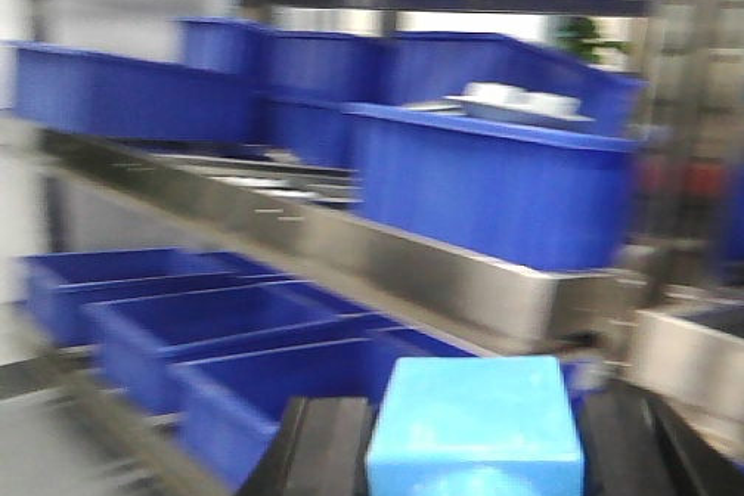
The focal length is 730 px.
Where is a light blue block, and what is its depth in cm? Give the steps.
Position in the image: (476, 431)
Endpoints: (368, 494), (583, 492)
Apparent size = sqrt((583 - 368)^2 + (494 - 492)^2) = 215 px
Physical size ≈ 2.9 cm
Depth = focal length * physical size / apparent size = 730 * 2.9 / 215 = 9.8 cm
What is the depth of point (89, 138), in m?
1.493
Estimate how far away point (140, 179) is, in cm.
129.6
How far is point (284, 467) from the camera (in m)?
0.097
